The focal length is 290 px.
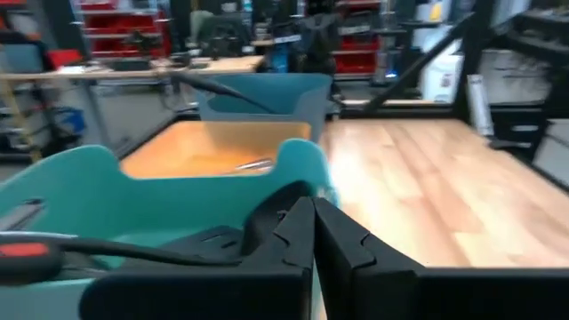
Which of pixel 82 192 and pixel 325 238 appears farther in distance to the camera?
pixel 82 192

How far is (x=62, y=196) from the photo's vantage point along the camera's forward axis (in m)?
0.279

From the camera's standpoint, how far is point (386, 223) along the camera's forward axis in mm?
374

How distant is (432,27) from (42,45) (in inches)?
149.74

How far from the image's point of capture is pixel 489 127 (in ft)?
2.087

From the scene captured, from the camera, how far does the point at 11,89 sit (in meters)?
2.354

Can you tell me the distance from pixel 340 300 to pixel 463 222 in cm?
37.3

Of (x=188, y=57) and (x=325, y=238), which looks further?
(x=188, y=57)

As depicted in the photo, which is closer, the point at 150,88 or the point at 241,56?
the point at 241,56

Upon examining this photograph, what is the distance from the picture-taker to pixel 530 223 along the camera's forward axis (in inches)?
14.33

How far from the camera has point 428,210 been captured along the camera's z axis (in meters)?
0.396

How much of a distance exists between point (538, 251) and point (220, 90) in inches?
22.14

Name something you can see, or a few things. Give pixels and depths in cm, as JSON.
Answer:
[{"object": "long black handle", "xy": [222, 89], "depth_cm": 59.9}]

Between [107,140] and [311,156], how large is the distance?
10.314ft

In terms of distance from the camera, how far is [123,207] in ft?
1.109

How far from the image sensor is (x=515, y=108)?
27.91 inches

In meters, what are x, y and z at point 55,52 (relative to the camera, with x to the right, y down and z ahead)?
(-1.838, -0.874, 2.261)

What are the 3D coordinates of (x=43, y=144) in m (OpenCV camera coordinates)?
(-2.244, -0.170, 2.619)
